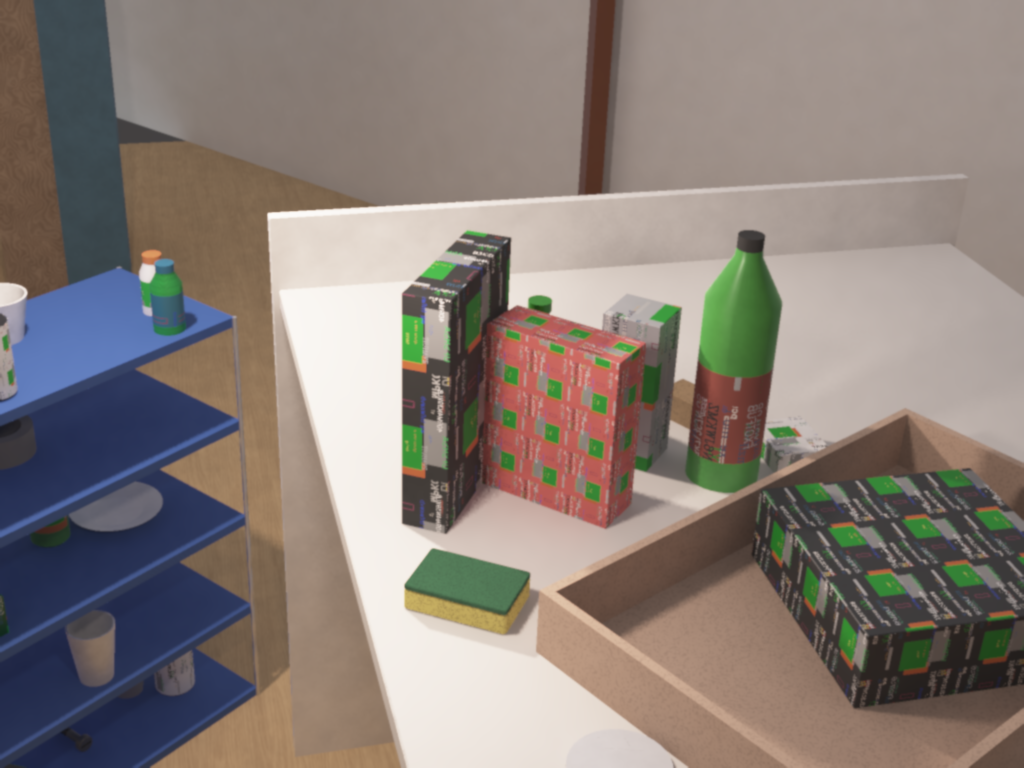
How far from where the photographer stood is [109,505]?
2505 millimetres

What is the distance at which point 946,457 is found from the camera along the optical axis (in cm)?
165.5

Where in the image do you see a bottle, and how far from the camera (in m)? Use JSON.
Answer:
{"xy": [734, 371], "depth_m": 1.572}

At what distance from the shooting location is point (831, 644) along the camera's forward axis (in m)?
1.349

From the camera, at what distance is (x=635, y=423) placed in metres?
1.558

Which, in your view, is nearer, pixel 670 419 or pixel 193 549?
pixel 670 419

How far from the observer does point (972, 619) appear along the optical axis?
1300mm

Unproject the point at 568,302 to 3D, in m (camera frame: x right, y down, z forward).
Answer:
(0.086, -0.124, 2.108)

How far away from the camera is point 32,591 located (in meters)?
2.281

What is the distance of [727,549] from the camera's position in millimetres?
1522

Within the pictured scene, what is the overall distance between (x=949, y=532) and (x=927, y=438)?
260mm

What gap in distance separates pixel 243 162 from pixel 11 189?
1.484 m

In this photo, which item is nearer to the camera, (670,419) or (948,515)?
(948,515)

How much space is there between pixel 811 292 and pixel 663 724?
108.1cm

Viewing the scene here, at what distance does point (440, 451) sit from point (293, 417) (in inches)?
30.11

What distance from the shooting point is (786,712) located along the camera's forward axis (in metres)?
1.306

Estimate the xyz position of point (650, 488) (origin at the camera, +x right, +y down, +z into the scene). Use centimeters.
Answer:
(16.5, 12.4, 165.0)

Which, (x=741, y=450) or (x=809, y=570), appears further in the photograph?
(x=741, y=450)
